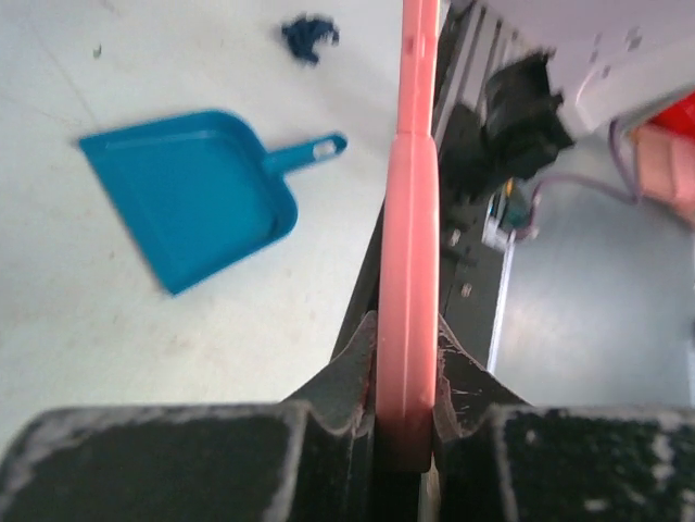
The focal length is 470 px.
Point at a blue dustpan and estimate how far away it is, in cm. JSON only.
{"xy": [189, 171], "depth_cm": 35.1}
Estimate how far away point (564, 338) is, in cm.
52.0
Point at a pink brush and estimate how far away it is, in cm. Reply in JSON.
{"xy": [406, 348], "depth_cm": 7.8}
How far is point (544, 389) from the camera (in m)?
0.476
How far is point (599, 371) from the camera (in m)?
0.536
